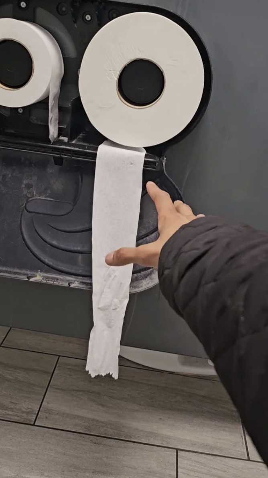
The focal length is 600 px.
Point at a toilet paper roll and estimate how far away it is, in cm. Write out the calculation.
Pixel: (111, 69)
Edges: (130, 146), (151, 14)
Size in the image = √((151 − 130)² + (146 − 14)²) = 134 px
Real size ≈ 26.0 cm
Distance from the camera = focal length × real size ÷ size in the image = 600 × 26.0 ÷ 134 = 116.4 cm
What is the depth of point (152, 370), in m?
1.625
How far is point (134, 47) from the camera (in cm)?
115.1
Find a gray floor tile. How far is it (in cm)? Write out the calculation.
Pixel: (143, 408)
Edges: (49, 393), (240, 424)
Size in the image = √((240 − 49)² + (424 − 393)²) = 193 px
Real size ≈ 48.5 cm
Distance from the camera = focal length × real size ÷ size in the image = 600 × 48.5 ÷ 193 = 150.8 cm
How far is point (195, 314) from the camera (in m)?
0.876
